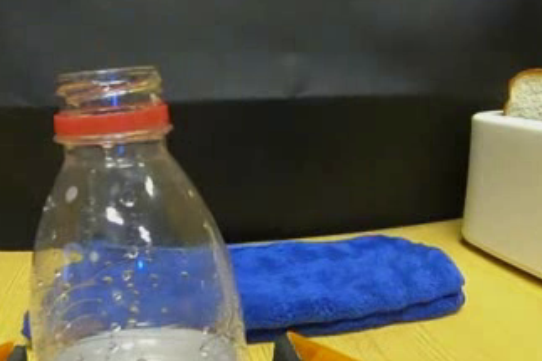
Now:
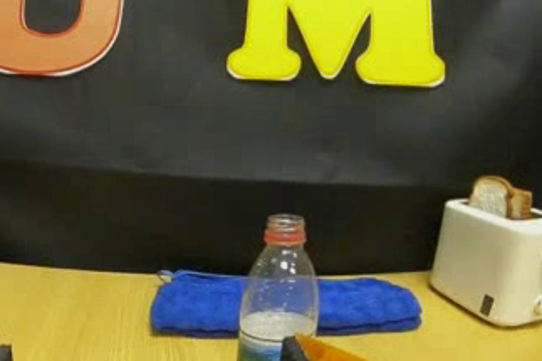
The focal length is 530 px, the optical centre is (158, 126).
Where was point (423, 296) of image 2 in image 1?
[460, 258]
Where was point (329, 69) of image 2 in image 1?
out of view
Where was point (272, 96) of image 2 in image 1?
out of view
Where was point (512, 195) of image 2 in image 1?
out of view
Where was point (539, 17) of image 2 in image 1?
out of view
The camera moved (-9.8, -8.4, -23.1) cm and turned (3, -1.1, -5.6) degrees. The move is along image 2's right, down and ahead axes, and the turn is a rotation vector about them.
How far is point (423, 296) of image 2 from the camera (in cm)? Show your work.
In image 1: (460, 258)
Lens distortion: too large to triangulate
Depth ~ 67.2 cm
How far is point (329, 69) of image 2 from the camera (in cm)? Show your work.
In image 1: out of view, so can't triangulate
Depth ~ 75.2 cm
